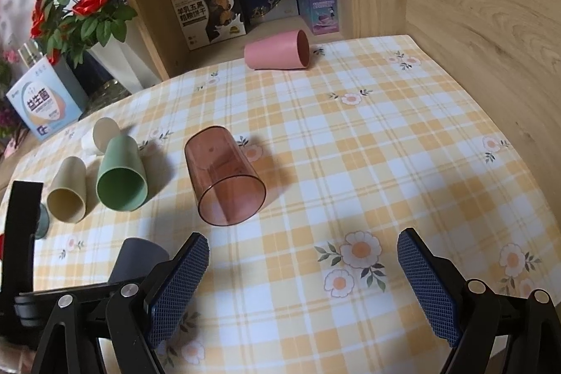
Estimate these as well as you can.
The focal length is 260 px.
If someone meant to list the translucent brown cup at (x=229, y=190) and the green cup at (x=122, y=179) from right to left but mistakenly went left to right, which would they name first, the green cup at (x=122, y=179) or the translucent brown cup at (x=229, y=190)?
The green cup.

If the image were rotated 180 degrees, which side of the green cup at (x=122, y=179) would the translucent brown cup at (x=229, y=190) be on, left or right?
Left.

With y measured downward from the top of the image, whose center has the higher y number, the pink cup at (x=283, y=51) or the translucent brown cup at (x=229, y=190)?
The translucent brown cup.

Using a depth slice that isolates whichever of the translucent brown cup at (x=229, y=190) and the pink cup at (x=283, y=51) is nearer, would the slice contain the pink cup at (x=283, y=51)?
No.

